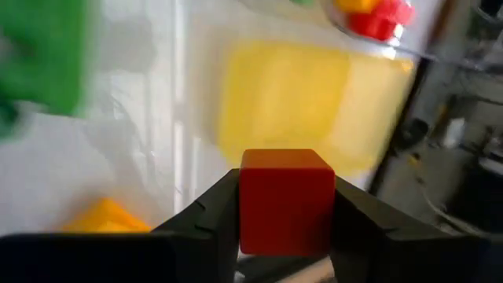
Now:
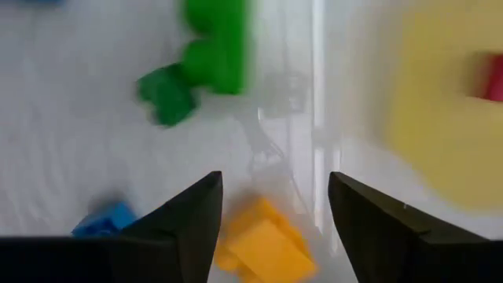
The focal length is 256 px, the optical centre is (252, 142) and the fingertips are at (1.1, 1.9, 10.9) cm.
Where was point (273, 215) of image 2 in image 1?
[118, 216]
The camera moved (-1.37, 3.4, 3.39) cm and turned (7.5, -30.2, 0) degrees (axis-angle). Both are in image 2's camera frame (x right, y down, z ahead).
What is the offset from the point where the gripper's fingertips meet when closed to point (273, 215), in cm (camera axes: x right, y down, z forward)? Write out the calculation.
Match in image 1: (118, 216)
Lens distortion: small
Without the rotation = (118, 216) rotated by (-7.5, 30.2, 0) degrees = (261, 243)
Disparity in y = 243 - 215 = 28 px
Pixels from centre = 243 - 142 = 101 px
Depth = (focal length * move down - pixels from centre * move ahead) / disparity = (256 * 3.4 - 101 * 3.39) / 28 = (870.4 - 342.39) / 28 = 528.01 / 28 = 18.9 cm
Right of the camera = (x - centre x) * depth / focal length = (273 - 252) * 18.9 / 256 = 1.6 cm
Down from the camera = (y - centre y) * depth / focal length = (215 - 142) * 18.9 / 256 = 5.4 cm
From the fingertips = (right, down, depth) - fingertips = (1.6, 5.4, 18.9) - (1.1, 1.9, 10.9) = (0.5, 3.5, 8.0) cm
Is that point where the fingertips would close? no
